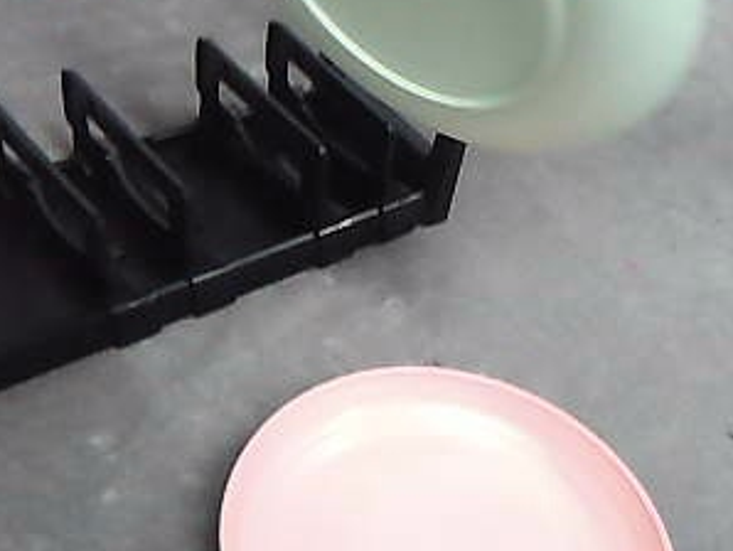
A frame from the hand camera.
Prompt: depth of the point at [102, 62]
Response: The distance between the camera and the point at [102, 62] comes out to 28.6 inches.

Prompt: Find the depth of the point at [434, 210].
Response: Judging by eye, the point at [434, 210] is 26.0 inches from the camera.

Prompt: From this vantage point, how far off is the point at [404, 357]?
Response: The range from the camera to the point at [404, 357] is 23.1 inches.

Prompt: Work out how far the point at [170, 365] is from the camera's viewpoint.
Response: The distance between the camera and the point at [170, 365] comes out to 22.0 inches.

